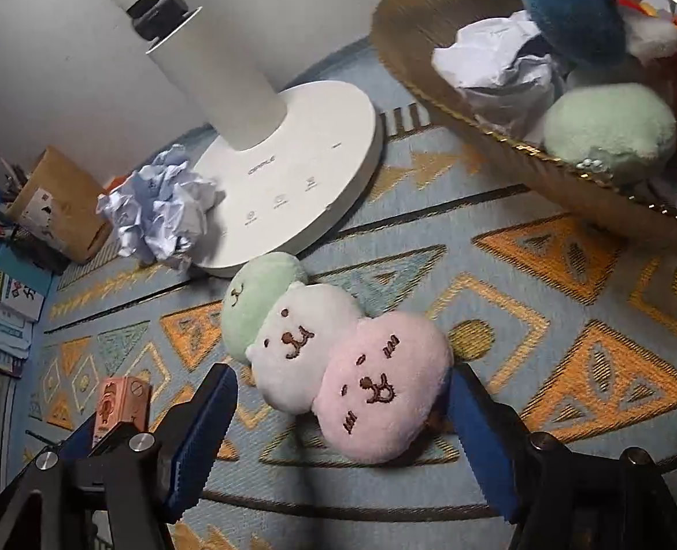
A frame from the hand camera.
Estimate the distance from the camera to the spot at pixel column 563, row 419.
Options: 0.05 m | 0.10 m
0.10 m
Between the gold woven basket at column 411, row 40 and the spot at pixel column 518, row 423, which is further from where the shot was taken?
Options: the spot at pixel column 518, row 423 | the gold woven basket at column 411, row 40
the gold woven basket at column 411, row 40
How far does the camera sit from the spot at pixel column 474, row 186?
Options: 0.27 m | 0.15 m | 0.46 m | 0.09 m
0.15 m
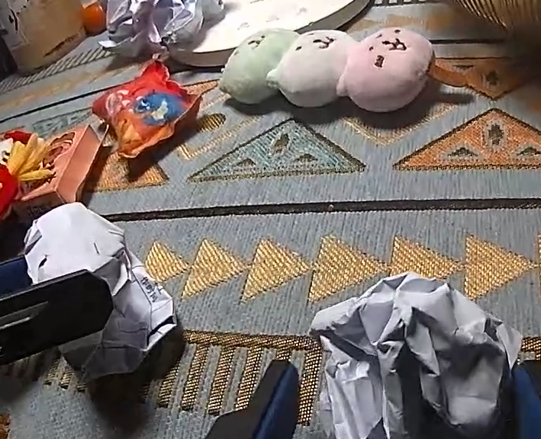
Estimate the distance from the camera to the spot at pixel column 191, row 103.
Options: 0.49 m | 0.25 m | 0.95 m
0.25 m
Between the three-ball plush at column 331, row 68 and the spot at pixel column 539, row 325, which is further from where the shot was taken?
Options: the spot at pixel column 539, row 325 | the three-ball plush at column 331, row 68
the three-ball plush at column 331, row 68
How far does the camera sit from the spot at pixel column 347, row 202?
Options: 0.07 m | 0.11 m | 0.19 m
0.19 m
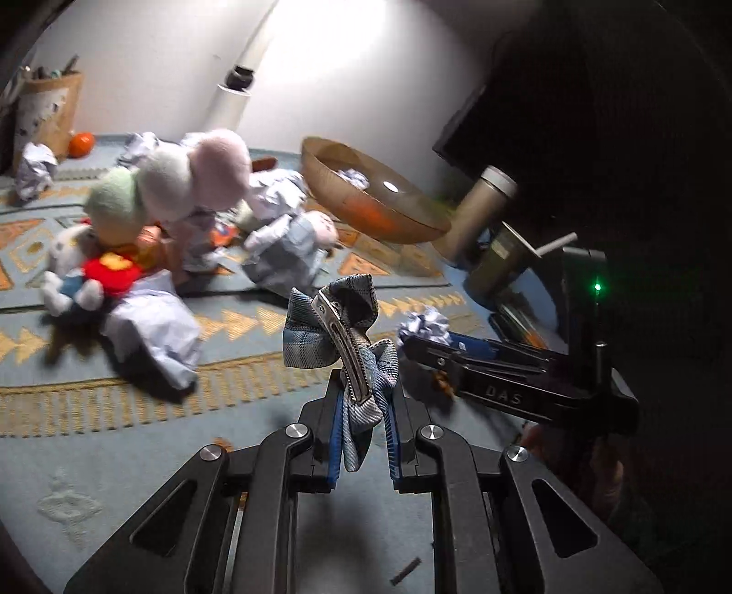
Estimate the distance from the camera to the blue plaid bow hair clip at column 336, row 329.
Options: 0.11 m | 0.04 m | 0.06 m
0.11 m
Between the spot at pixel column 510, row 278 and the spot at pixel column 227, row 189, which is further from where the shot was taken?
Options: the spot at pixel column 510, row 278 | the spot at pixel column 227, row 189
the spot at pixel column 510, row 278
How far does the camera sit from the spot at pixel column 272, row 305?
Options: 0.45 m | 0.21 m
0.21 m
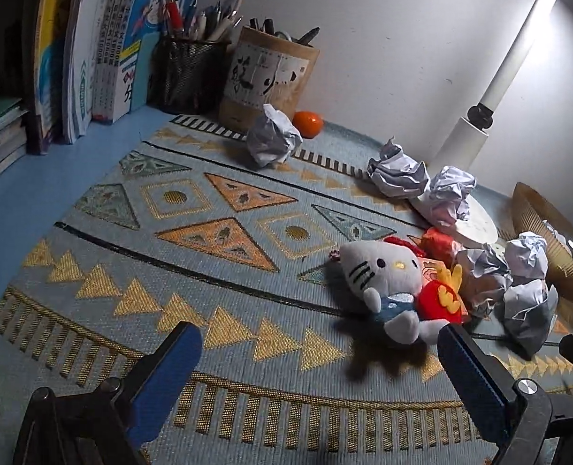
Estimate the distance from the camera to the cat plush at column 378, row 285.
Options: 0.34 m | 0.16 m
0.16 m
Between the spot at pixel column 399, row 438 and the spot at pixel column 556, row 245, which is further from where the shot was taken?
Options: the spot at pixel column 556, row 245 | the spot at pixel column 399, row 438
the spot at pixel column 556, row 245
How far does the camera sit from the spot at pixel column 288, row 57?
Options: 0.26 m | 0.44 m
0.26 m
